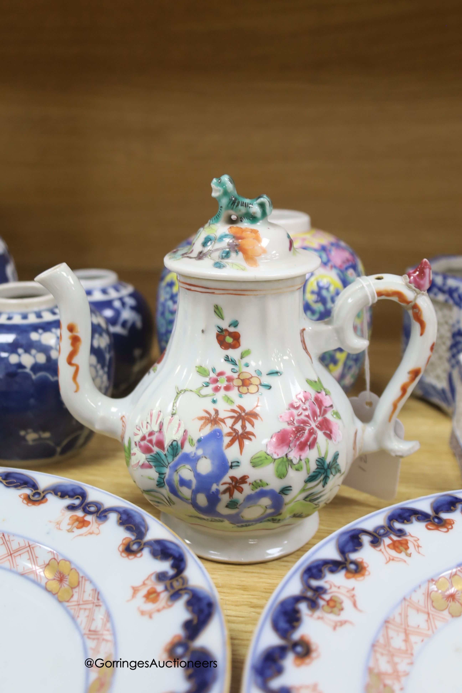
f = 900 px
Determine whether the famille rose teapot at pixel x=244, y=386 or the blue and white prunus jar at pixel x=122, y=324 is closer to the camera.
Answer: The famille rose teapot.
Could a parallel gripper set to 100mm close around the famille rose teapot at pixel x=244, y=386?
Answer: No.
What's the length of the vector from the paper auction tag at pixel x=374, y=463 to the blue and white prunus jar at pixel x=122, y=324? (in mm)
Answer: About 201mm.
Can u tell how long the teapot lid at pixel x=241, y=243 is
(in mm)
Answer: About 66mm.
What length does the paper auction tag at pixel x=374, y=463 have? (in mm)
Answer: About 56mm.
